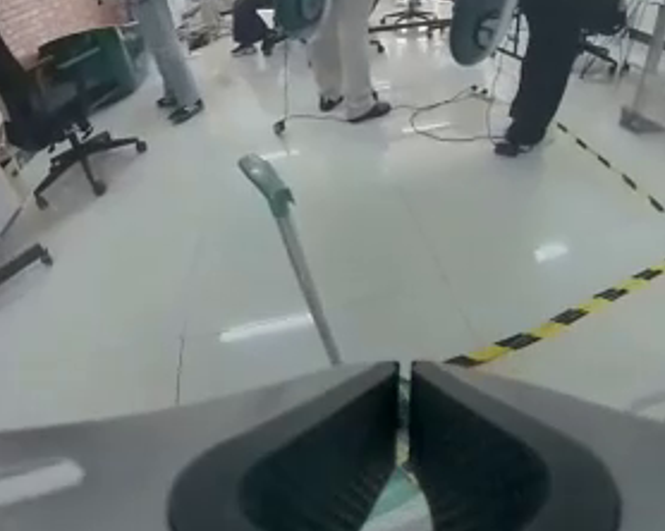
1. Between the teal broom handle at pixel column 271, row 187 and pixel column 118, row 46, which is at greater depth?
The farther one is pixel column 118, row 46.
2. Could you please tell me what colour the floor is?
The floor is white.
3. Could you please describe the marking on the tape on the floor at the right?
Alternating black and yellow stripes.
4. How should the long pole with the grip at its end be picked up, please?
Grasp it firmly around the shaft.
